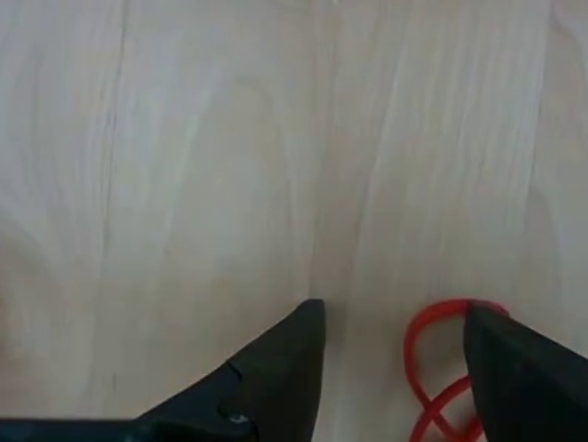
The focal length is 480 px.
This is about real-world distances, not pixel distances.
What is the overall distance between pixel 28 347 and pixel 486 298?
10.3 cm

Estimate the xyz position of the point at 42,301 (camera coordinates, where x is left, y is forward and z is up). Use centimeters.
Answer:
(5.5, 11.0, -1.8)

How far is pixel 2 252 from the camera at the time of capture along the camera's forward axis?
4.32 inches

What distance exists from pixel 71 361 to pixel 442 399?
84mm

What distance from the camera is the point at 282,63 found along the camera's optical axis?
103mm

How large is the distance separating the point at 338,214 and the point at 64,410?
0.251ft

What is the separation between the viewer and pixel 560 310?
0.102 metres

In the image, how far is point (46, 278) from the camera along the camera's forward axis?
0.359ft

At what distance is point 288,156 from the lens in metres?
0.104

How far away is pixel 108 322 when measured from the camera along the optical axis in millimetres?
109

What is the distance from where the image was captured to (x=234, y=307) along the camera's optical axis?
0.107 m

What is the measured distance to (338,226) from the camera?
104mm

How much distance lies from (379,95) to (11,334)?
3.81 inches

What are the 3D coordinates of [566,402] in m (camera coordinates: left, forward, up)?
(-0.037, 0.061, -0.025)

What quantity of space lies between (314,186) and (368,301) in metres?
0.028

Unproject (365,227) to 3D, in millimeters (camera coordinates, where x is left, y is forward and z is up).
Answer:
(-16, 104, -2)

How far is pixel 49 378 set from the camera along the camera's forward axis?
111mm

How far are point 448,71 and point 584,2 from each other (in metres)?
0.032
